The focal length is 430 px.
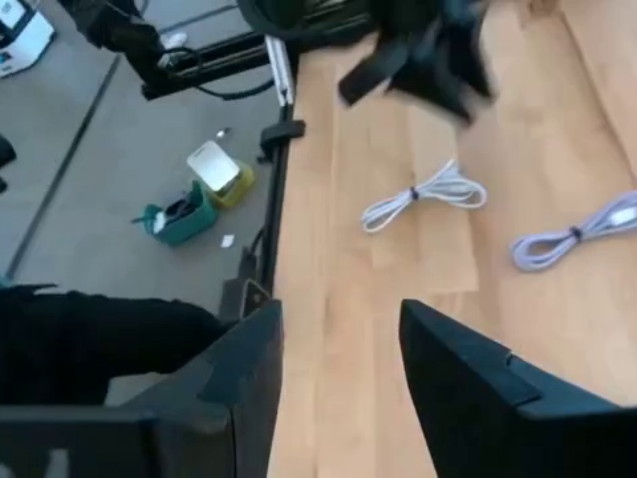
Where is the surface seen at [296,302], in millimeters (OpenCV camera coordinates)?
(-22, 62, 421)

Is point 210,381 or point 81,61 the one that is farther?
point 81,61

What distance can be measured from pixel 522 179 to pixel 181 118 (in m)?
2.051

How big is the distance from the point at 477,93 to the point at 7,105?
145.71 inches

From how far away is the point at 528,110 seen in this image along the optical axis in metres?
0.449

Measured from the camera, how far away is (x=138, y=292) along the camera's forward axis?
162.6cm

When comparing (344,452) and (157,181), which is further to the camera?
(157,181)

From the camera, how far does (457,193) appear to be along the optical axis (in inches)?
16.42

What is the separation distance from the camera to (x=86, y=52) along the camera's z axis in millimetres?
3062

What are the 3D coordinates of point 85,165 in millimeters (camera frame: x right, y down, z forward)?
(-1241, -392, 2247)

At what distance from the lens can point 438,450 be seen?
8.4 cm

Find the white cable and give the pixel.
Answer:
(417, 194)

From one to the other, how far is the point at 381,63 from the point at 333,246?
198mm

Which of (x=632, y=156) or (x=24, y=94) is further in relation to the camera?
(x=24, y=94)

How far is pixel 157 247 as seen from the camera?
172.3 cm

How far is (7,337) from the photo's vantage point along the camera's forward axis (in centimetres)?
67.0

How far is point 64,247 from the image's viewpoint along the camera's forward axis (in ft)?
6.325

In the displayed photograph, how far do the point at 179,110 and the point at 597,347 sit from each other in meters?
2.238
